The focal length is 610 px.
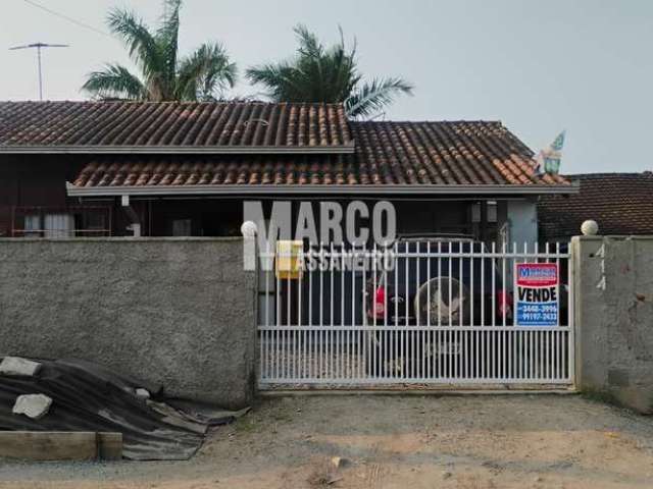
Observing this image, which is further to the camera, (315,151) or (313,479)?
(315,151)

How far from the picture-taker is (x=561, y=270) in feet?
21.8

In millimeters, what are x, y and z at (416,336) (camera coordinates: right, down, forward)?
(924, 945, 6293)

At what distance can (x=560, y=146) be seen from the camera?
9734 mm

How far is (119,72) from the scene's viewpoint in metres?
20.2

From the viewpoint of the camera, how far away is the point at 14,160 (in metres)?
11.1

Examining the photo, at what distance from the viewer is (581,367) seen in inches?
246

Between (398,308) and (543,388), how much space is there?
68.4 inches

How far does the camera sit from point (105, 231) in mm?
10914

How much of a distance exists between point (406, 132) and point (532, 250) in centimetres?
417

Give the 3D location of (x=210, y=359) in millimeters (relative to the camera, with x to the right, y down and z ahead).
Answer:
(-1148, 1138, 6094)

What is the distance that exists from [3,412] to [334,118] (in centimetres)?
921

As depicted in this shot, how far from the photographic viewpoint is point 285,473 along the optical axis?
15.5 ft

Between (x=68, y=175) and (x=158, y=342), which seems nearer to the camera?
(x=158, y=342)

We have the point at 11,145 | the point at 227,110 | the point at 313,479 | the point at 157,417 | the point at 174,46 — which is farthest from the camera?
the point at 174,46

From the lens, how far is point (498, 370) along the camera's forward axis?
6324mm

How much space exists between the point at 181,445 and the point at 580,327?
4055 mm

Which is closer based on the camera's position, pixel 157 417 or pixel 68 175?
pixel 157 417

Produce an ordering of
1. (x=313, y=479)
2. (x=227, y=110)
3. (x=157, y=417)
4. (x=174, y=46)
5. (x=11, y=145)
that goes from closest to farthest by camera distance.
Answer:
(x=313, y=479)
(x=157, y=417)
(x=11, y=145)
(x=227, y=110)
(x=174, y=46)

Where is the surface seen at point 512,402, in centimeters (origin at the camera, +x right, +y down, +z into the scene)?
(186, 158, 614)

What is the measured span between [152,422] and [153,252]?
1.66 meters

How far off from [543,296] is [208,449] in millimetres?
3648

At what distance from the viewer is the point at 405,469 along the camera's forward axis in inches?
189
